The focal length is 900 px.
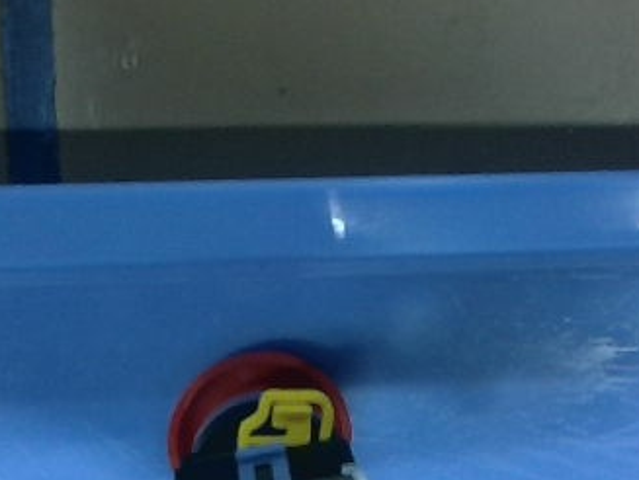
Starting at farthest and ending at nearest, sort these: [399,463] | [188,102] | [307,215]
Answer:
[399,463]
[188,102]
[307,215]

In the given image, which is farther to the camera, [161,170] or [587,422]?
[587,422]

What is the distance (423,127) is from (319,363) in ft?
0.18

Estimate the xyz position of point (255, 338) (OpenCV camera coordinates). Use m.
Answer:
(-0.014, 0.021, 0.196)

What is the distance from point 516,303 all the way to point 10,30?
0.401ft

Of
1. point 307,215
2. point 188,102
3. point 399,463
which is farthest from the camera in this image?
point 399,463

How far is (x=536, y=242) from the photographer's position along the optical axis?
17.5 centimetres

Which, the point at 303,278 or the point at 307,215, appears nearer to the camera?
the point at 307,215

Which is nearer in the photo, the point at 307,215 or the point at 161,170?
the point at 307,215

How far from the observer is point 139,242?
0.528 feet

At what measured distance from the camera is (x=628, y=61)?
19.6cm

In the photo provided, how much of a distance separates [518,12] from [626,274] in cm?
6.4

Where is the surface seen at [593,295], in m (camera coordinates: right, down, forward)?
(0.061, 0.012, 0.205)

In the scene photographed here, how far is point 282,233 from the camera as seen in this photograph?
0.540ft

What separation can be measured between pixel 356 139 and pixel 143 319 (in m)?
0.06

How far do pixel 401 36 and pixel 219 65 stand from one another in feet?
0.13

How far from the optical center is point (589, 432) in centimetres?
21.2

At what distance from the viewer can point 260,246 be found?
165 mm

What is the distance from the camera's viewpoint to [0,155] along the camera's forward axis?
182mm

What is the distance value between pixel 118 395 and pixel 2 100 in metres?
0.07

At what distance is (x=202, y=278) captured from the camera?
19.1 centimetres

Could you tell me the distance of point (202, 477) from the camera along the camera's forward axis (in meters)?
0.14

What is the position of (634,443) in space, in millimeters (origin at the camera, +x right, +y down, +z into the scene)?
(73, 47, 214)
